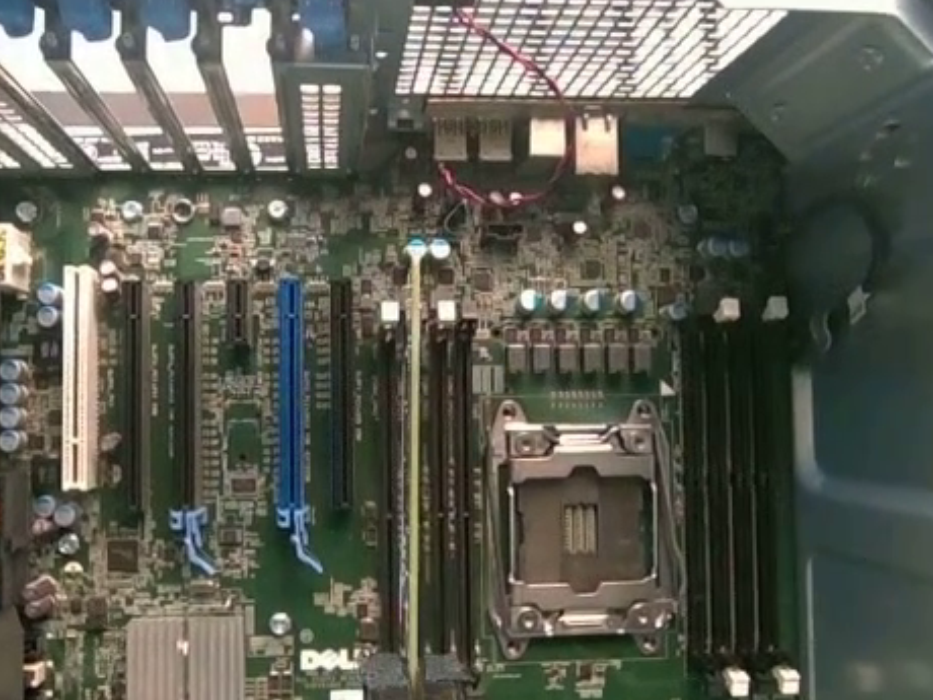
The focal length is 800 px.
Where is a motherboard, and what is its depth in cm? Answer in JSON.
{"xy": [228, 347], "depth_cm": 32.2}
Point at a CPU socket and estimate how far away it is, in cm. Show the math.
Pixel: (581, 494)
Edge pixels: (578, 424), (584, 635)
Apparent size = √((584 − 578)² + (635 − 424)²) = 211 px
Actual size ≈ 8.4 cm
Depth = focal length × actual size / apparent size = 800 × 8.4 / 211 = 31.8 cm
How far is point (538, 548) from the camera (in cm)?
32.1
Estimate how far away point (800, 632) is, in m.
0.325
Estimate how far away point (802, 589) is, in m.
0.326
